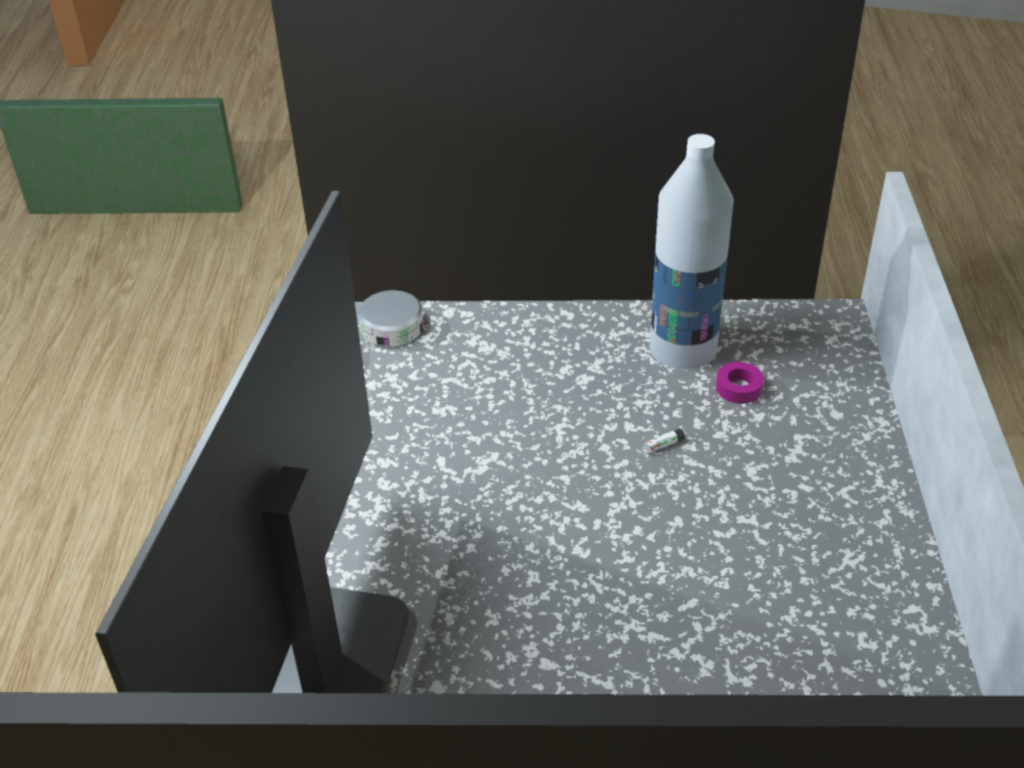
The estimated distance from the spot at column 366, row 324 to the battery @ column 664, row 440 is 0.4m.
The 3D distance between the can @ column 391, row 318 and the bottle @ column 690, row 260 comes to 0.4m.
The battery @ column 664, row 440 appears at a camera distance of 1.5m.
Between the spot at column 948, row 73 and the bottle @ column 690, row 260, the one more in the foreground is the bottle @ column 690, row 260.
